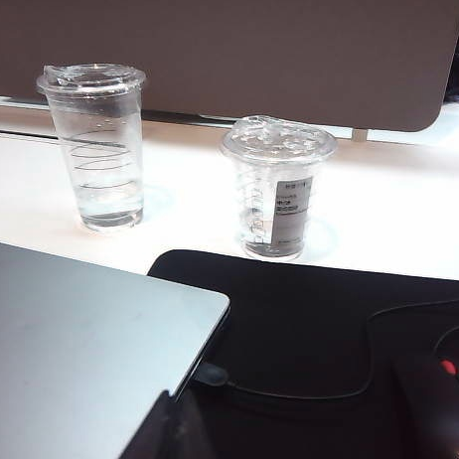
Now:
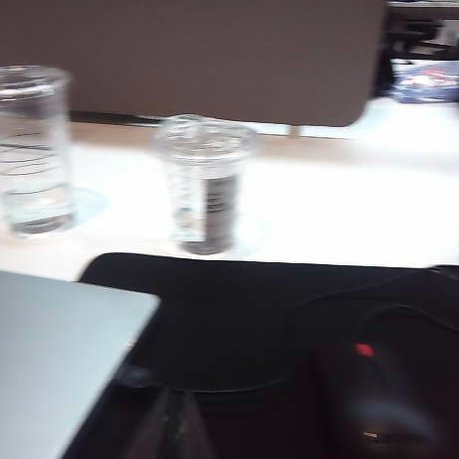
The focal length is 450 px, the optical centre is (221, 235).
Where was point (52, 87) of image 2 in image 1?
[128, 86]
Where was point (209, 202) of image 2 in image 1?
[279, 204]
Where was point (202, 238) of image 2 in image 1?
[269, 240]
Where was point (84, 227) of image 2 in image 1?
[152, 222]
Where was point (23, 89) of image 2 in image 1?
[102, 87]
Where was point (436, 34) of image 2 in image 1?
out of view
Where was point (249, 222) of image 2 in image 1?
[316, 226]
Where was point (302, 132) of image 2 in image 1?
[370, 136]
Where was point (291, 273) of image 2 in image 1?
[362, 281]
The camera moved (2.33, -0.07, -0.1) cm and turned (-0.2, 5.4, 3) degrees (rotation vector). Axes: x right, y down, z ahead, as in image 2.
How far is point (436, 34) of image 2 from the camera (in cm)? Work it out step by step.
Match in image 1: out of view, so can't triangulate
Depth: about 334.2 cm
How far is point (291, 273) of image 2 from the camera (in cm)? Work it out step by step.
Match in image 1: (362, 281)
Lens distortion: small
Without the rotation = (362, 281) rotated by (0.2, -5.4, -3) degrees = (319, 272)
Parallax in x = 319 - 291 = 28 px
Pixels from centre = 319 - 221 = 98 px
Depth = (focal length * move right - pixels from centre * move ahead) / parallax = (450 * 2.33 - 98 * (-0.1)) / 28 = (1048.5 - (-9.8)) / 28 = 1058.3 / 28 = 37.8 cm
